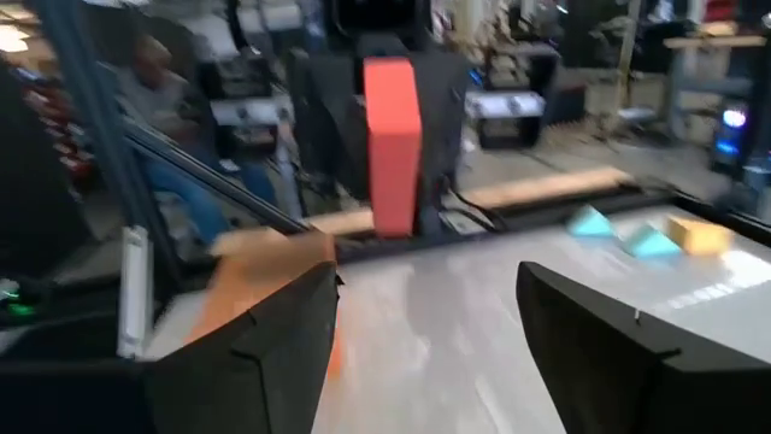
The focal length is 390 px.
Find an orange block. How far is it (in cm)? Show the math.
Location: (394, 124)
Edges: (368, 148), (420, 145)
Apparent size = √((420 − 368)² + (148 − 145)²) = 52 px
Physical size ≈ 1.6 cm
Depth = focal length × physical size / apparent size = 390 × 1.6 / 52 = 12.0 cm
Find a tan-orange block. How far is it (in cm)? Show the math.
Location: (702, 239)
Edges: (696, 254), (701, 222)
Apparent size = √((701 − 696)² + (254 − 222)²) = 32 px
Physical size ≈ 3.9 cm
Depth = focal length × physical size / apparent size = 390 × 3.9 / 32 = 47.5 cm
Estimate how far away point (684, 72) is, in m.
3.40
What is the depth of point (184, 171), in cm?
47.6
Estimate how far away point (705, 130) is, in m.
3.40
